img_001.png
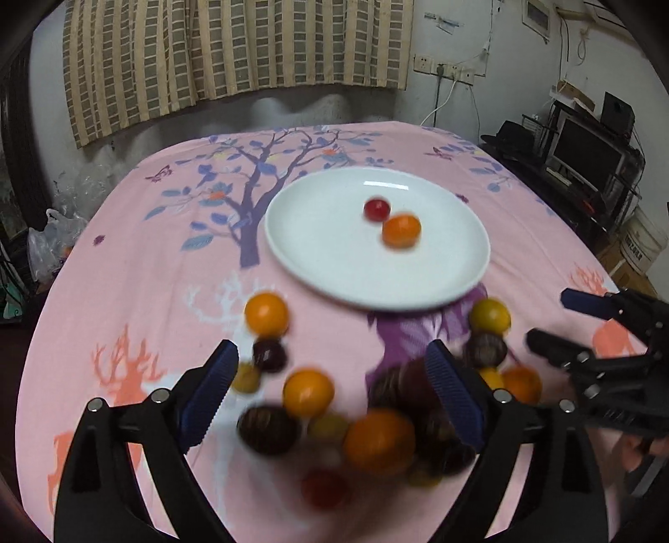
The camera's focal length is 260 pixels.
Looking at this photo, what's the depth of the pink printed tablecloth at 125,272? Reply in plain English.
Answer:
It's about 9.7 in away.
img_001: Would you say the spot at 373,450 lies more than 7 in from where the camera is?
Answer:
no
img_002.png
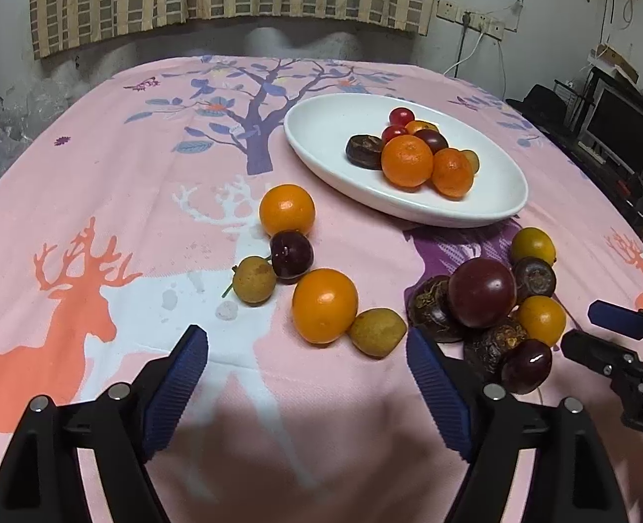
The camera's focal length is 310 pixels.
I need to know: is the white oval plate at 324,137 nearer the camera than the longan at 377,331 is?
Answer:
no
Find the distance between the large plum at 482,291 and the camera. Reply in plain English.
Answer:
About 5.4 in.
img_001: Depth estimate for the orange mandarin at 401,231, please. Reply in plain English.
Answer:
The camera is 10.3 in from the orange mandarin at 401,231.
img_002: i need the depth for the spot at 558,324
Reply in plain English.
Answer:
I'd estimate 5.9 in.
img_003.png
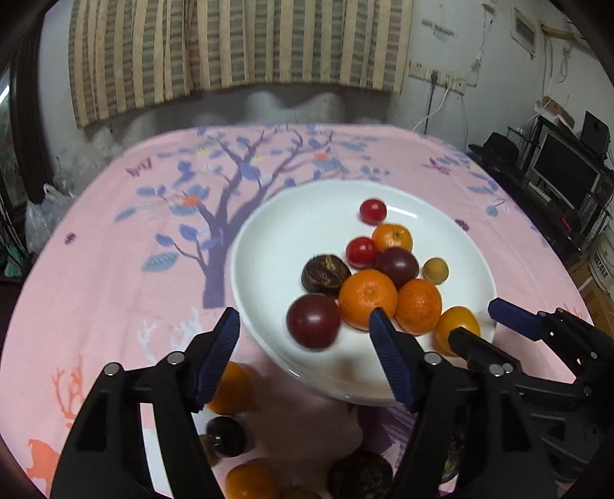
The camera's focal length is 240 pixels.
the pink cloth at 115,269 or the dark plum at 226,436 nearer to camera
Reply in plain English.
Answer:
The closer one is the dark plum.
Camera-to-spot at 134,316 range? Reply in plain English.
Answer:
Close to 6.9 in.
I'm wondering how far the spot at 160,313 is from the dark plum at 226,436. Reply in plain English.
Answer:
The distance is about 5.1 in.
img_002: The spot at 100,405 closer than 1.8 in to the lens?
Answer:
no
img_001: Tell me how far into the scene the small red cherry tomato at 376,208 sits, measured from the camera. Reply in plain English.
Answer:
11.7 in or so.
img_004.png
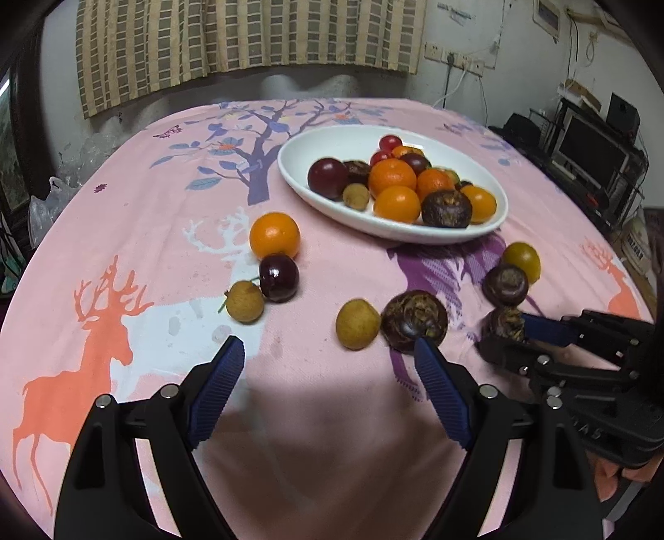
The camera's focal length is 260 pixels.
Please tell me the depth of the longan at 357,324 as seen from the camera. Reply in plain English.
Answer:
I'd estimate 5.4 in.
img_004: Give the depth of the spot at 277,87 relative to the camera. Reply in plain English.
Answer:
It's about 31.9 in away.
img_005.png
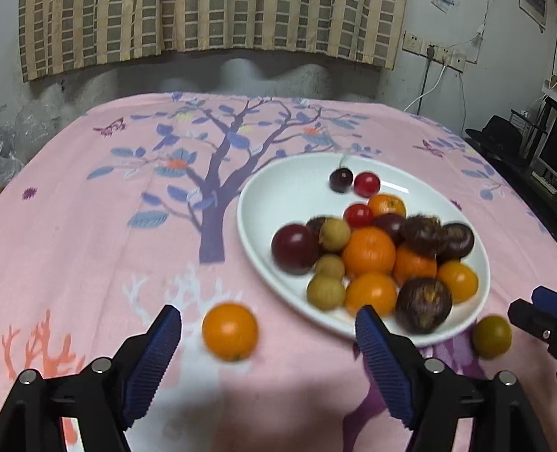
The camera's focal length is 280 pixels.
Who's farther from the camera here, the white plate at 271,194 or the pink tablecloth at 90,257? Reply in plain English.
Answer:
It would be the white plate.
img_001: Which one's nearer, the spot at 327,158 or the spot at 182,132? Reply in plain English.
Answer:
That would be the spot at 327,158.
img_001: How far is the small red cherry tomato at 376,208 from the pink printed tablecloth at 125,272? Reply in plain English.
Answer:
It comes to 12.8 in.
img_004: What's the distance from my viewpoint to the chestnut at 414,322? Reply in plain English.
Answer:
Depth: 5.5 in.
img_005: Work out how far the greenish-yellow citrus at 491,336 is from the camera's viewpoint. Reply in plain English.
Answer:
Maybe 6.5 in.
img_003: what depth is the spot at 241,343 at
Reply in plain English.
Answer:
I'd say 6.8 in.
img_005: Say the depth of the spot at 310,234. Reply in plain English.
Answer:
8.3 in from the camera.
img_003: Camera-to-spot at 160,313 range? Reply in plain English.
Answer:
Maybe 7.2 in.
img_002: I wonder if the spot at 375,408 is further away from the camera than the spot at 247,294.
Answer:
no
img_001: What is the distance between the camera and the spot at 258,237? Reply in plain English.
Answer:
11.7 in from the camera.
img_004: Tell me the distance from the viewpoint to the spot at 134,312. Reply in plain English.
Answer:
Maybe 5.8 in.
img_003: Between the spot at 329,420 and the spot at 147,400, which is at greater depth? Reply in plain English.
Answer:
The spot at 329,420 sits farther back.
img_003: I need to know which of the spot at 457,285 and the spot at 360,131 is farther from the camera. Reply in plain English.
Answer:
My answer is the spot at 360,131.
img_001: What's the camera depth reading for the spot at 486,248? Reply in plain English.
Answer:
The camera is 9.7 in from the spot at 486,248.
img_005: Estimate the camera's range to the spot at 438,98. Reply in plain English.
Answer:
39.1 in from the camera.
